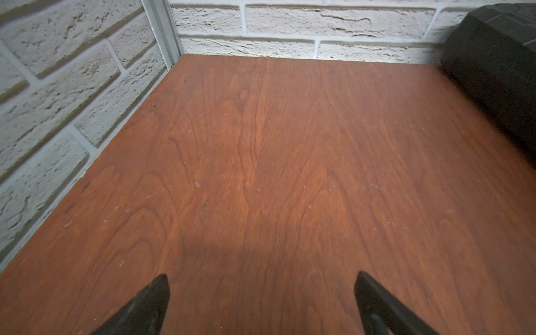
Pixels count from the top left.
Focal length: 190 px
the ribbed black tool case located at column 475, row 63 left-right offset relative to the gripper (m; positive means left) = -0.293
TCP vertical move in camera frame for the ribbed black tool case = up
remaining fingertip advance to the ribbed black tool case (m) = 0.234
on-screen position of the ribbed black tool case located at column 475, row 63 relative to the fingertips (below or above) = above
